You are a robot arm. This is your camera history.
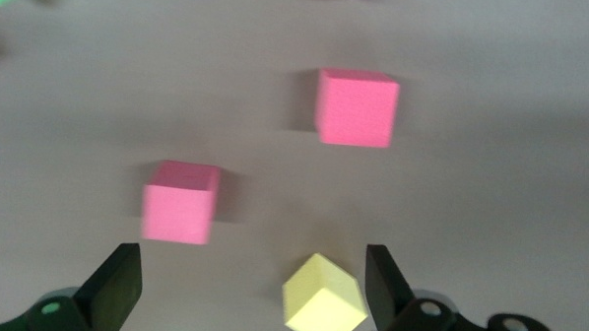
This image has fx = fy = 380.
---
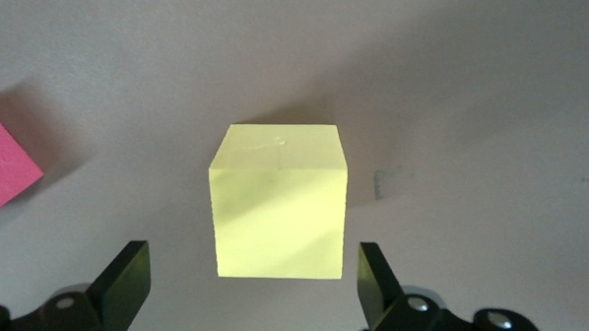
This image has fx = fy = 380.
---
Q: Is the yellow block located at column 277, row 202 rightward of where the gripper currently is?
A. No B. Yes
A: B
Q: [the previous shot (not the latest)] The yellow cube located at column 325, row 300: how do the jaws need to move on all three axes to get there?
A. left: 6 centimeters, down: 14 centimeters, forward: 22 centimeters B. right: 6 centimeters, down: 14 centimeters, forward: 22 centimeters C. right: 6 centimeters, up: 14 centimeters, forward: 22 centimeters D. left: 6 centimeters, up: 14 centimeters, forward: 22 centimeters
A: B
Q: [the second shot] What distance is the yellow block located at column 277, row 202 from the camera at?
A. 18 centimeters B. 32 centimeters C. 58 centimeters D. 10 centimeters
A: A
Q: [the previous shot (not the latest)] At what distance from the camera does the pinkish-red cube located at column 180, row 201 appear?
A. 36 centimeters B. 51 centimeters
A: A
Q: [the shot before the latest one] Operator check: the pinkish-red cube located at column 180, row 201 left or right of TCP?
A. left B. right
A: A
